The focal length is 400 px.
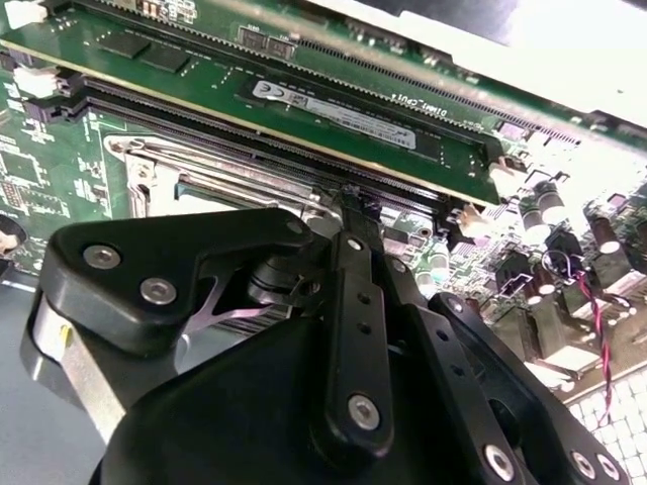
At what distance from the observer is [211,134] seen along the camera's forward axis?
140 millimetres

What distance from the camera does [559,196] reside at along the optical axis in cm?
14.0

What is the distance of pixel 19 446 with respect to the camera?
183 mm

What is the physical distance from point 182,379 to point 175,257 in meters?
0.03

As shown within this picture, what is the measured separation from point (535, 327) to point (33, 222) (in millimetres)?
245

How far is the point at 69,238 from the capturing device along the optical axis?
0.235ft

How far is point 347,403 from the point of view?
0.203 ft

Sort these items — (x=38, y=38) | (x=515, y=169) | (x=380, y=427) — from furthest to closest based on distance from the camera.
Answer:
(x=515, y=169) → (x=38, y=38) → (x=380, y=427)

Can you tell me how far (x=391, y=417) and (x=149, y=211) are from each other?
0.14 metres

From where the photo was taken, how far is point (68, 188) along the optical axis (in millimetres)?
176

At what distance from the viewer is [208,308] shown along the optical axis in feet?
0.31

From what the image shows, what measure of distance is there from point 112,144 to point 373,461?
148 millimetres

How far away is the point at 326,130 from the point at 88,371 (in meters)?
0.08

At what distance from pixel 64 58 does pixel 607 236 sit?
17.4 cm

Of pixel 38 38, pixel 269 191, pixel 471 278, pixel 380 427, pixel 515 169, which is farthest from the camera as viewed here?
pixel 471 278

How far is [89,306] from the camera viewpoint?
0.07m

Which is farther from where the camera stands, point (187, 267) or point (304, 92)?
point (304, 92)

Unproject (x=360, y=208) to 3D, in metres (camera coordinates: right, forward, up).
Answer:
(0.014, 0.146, 0.012)

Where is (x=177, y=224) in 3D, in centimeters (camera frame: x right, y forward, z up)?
(-3.2, 8.9, 0.3)

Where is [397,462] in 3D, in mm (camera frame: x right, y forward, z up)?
(12, 65, -36)

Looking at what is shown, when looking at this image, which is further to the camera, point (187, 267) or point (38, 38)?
point (38, 38)

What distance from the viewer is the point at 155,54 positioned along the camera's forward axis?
109 millimetres

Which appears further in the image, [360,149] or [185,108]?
[185,108]
